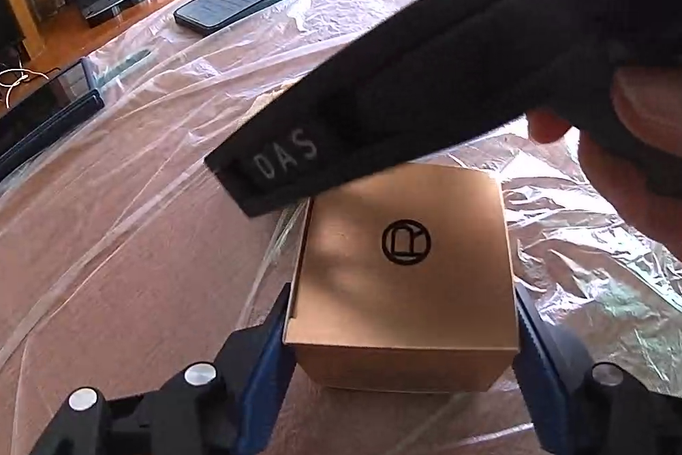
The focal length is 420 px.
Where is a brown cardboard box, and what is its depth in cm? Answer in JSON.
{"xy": [403, 301], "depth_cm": 9.9}
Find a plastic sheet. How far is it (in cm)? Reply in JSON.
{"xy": [112, 265], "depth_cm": 15.3}
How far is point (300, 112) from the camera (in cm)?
7.0
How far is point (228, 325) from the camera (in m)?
0.141
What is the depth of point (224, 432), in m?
0.062
